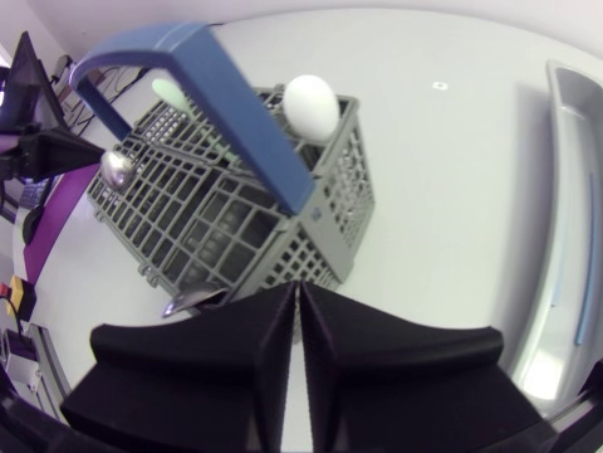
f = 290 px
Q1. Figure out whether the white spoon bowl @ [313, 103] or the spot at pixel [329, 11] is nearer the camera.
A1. white spoon bowl @ [313, 103]

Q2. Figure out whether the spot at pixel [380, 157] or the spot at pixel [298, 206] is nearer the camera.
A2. spot at pixel [298, 206]

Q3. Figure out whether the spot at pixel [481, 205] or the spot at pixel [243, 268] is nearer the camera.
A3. spot at pixel [243, 268]

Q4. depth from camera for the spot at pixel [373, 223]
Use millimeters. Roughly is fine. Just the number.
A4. 246

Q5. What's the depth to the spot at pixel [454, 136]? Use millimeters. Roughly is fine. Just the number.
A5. 258

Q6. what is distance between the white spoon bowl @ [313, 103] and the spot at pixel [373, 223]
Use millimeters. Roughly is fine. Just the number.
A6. 140

